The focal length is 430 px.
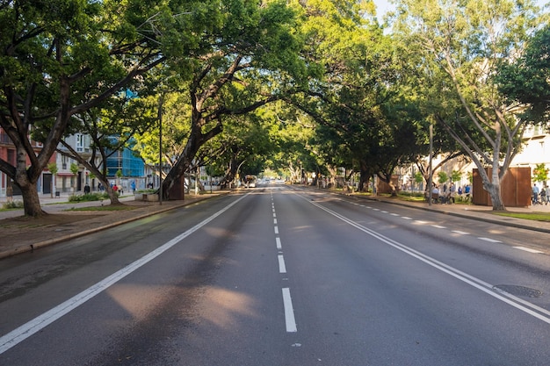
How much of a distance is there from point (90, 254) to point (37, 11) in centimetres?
620

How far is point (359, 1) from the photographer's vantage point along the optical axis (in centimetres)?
3062

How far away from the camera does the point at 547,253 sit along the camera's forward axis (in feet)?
34.9

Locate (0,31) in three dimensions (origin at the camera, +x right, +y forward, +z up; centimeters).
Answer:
(-783, 1212, 434)

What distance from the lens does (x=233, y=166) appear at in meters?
70.9

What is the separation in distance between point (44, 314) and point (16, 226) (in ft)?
36.9

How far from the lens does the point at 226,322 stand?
17.3 feet

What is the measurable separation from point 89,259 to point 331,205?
21041 millimetres

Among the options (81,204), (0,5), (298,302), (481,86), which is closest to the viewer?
(298,302)

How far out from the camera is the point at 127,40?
48.6ft

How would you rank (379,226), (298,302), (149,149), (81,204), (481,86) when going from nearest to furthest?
(298,302)
(379,226)
(481,86)
(81,204)
(149,149)

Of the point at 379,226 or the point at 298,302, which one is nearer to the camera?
the point at 298,302

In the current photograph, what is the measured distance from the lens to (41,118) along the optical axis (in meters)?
17.4

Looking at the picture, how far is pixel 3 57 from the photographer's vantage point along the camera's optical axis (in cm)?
1205

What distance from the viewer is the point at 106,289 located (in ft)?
22.7

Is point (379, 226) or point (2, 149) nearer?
point (379, 226)

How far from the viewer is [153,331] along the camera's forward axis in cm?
496

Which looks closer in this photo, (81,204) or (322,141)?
(81,204)

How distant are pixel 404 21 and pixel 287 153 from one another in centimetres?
4953

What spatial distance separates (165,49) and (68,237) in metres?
6.64

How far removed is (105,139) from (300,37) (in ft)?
49.6

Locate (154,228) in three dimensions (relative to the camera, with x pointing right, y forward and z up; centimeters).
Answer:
(-460, 1619, -174)

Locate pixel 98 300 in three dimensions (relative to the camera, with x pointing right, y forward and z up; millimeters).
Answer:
(-2593, 6258, -1733)
